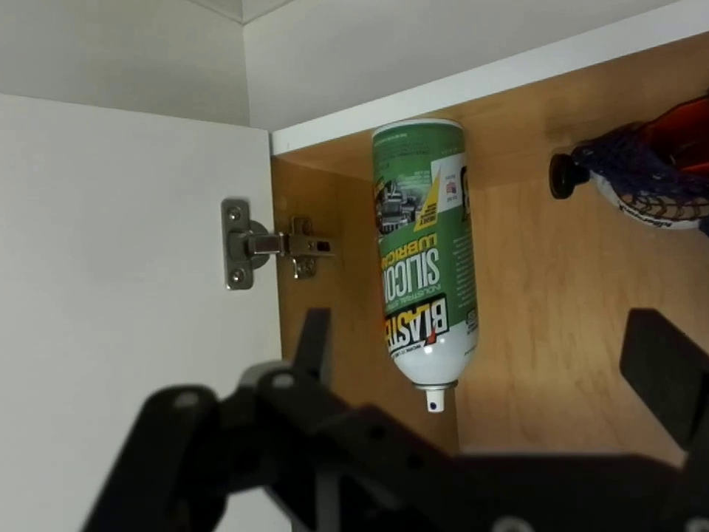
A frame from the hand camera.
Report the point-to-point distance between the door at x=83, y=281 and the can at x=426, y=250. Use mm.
214 mm.
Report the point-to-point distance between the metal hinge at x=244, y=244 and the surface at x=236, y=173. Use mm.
54 mm.
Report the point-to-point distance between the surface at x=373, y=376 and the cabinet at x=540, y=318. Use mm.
203 mm.
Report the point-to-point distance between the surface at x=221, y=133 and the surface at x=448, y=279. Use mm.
199 mm.
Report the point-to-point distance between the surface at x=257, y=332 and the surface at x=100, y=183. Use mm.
146 mm.
